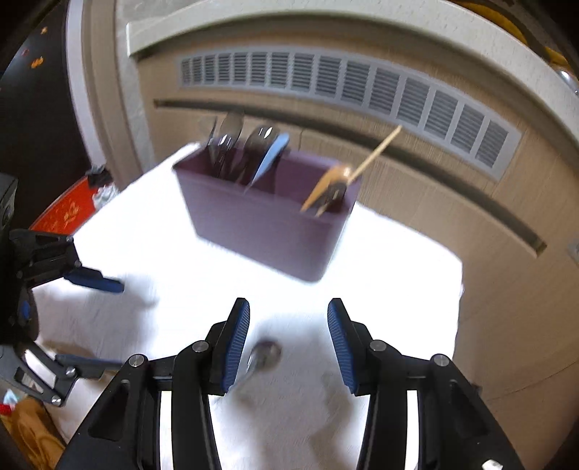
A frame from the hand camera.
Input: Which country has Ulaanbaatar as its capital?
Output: Mongolia
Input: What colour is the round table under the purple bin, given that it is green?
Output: White
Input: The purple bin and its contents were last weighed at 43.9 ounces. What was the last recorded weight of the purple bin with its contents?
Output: 43.9 ounces
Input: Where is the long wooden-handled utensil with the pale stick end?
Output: It is in the dark purple bin on the white table.
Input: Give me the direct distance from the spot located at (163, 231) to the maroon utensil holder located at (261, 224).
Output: 171 millimeters
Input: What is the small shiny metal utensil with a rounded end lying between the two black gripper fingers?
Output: Spoon
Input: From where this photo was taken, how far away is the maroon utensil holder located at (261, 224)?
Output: 209 millimeters
